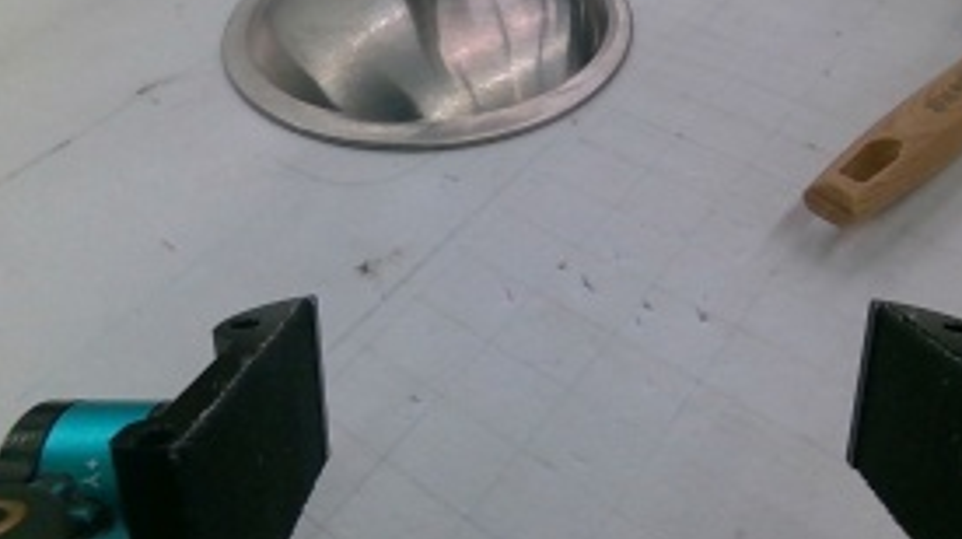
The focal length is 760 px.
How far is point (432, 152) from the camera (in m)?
0.234
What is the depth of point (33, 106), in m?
0.252
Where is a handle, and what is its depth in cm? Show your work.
Position in the image: (928, 103)
Endpoints: (911, 99), (954, 155)
Size in the image = sqrt((954 - 911)^2 + (155 - 99)^2) = 71 px
Real size: about 2.0 cm
Distance = focal length * real size / size in the image = 760 * 2.0 / 71 = 21.4 cm
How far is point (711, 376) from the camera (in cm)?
18.1
